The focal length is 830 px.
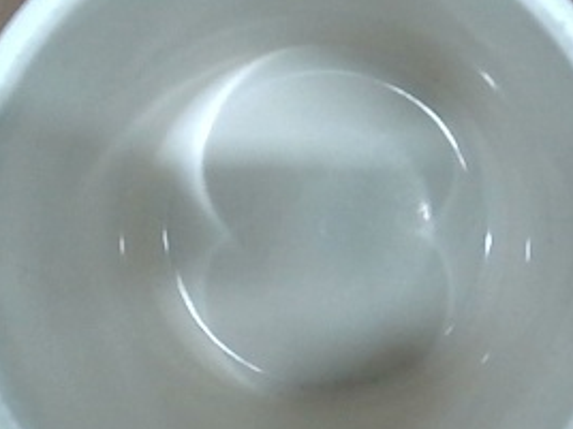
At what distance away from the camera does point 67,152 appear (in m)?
0.133

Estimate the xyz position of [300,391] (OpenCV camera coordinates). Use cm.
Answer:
(0.3, 4.0, 18.8)

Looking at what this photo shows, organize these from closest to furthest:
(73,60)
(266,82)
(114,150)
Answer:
(73,60), (114,150), (266,82)

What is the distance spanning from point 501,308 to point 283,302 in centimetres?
5.0

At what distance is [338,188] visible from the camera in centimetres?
18.2

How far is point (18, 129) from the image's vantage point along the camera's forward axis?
11.6 cm

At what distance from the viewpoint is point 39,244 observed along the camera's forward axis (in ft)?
0.423

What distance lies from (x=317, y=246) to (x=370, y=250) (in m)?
0.012

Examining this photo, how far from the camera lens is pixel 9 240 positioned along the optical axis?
12.0cm

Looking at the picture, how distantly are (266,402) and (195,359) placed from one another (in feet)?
0.063

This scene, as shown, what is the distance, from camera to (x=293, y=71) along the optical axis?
0.582 ft

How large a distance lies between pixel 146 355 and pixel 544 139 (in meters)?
0.084

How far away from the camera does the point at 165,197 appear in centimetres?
17.9

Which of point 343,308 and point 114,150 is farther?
point 343,308

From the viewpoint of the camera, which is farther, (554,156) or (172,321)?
(172,321)

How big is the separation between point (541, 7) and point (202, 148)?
97 mm

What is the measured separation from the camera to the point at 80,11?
0.359 ft

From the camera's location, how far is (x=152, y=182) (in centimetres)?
17.5

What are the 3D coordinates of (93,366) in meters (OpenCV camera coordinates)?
(-0.030, 0.024, 0.136)

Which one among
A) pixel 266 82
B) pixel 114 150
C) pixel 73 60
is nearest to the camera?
pixel 73 60

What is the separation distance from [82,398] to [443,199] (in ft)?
0.293

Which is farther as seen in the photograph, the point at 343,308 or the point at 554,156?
the point at 343,308

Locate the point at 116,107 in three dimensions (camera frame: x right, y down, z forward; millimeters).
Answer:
(-28, -18, 142)
